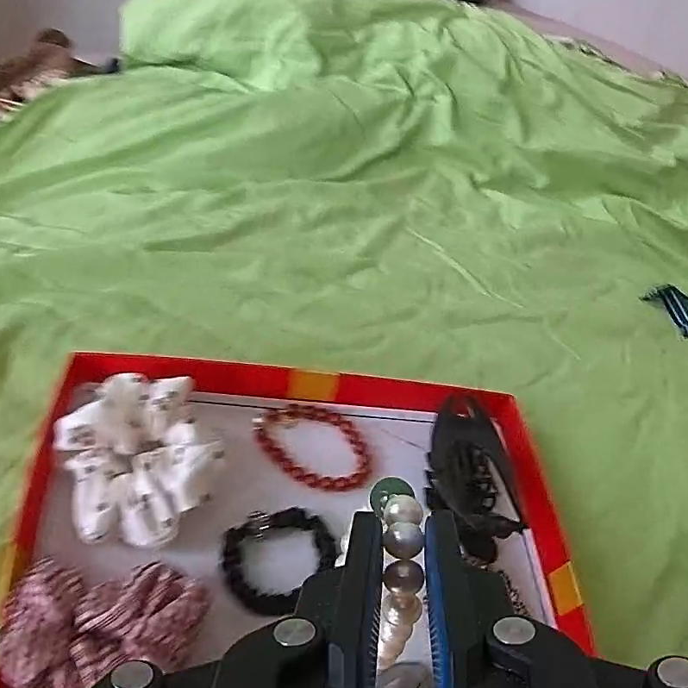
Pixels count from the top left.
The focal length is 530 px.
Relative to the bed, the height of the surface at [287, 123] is 39 mm.
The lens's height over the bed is 247 mm.
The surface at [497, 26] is 160 mm above the bed.
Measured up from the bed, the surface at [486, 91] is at 96 mm.
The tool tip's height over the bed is 129 mm.
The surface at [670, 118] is 149 mm above the bed.
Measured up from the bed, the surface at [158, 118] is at 33 mm.
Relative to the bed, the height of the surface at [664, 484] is 0 mm.
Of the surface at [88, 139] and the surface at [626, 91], the surface at [626, 91] is higher.
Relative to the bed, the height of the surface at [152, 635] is 37 mm.
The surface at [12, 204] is 0 mm above the bed.
